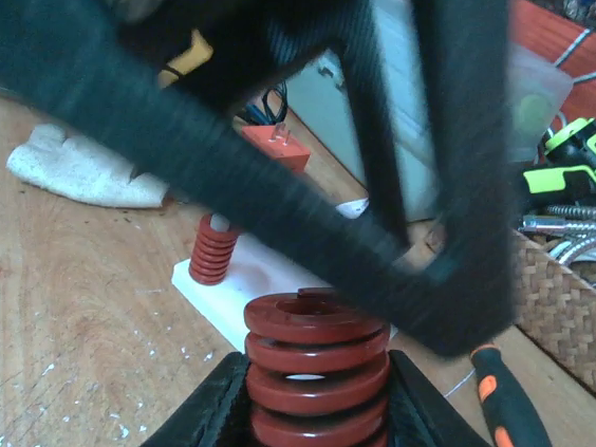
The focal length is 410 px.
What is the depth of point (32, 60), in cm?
3.7
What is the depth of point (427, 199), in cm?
48.7
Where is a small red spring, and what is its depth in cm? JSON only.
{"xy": [319, 426], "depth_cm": 7.3}
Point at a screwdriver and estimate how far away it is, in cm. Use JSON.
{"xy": [516, 427], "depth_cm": 29.8}
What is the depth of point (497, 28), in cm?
4.8
